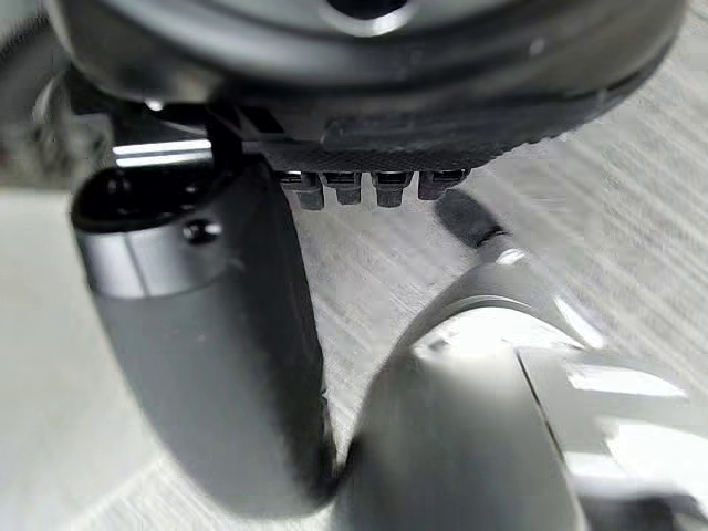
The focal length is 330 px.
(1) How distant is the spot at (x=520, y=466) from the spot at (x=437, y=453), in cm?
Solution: Somewhere around 1.8 cm.
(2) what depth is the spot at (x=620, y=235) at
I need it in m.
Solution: Around 0.567 m.
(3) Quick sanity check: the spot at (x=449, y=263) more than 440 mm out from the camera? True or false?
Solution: True
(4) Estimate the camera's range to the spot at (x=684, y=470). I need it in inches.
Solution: It's roughly 3.3 in from the lens.
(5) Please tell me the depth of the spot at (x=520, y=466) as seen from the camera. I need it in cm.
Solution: That's 7.1 cm.
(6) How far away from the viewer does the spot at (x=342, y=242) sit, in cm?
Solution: I'd estimate 66.9 cm.
